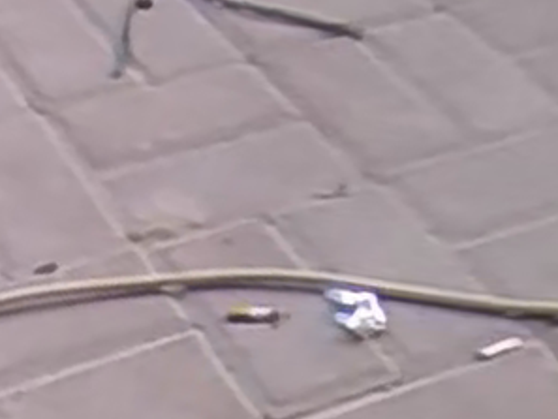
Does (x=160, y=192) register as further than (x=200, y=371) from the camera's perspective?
Yes

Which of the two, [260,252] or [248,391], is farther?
[260,252]

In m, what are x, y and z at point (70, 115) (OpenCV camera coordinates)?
(-0.189, -0.085, 1.244)

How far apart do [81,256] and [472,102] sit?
1.303 feet

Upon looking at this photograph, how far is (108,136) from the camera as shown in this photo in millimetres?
1207

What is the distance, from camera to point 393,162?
1181mm

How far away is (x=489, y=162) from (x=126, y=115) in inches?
12.61

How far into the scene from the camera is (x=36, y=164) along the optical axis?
1.159 metres

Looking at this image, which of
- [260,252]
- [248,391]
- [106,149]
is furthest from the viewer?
[106,149]

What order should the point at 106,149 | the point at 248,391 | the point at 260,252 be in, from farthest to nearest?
the point at 106,149 > the point at 260,252 > the point at 248,391

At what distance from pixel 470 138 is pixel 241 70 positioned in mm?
223

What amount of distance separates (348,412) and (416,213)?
9.34 inches

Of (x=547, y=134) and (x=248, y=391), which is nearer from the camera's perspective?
(x=248, y=391)

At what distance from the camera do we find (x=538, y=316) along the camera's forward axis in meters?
1.026

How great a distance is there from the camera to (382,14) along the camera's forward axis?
4.450 ft

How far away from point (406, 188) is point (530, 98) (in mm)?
169

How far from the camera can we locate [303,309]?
101.1 cm

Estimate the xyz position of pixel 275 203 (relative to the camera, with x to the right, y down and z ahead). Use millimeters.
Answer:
(-3, -5, 1114)

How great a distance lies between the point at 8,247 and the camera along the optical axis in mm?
1073

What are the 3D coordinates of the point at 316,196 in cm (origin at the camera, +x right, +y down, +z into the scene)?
(3.0, -1.1, 112.5)

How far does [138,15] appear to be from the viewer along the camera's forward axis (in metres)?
1.350

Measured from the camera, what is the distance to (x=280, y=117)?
1.228m

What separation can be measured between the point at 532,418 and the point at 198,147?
38.8 cm
